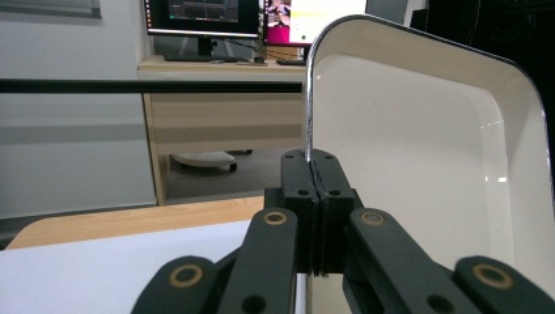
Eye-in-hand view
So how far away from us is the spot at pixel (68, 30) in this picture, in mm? around 1038 mm
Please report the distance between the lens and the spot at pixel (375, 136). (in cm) around 19 cm
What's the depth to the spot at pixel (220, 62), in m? around 1.40 m
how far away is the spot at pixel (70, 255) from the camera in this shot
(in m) around 0.32 m
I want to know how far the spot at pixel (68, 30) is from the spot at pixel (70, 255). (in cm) around 107 cm
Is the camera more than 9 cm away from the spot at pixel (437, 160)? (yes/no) yes
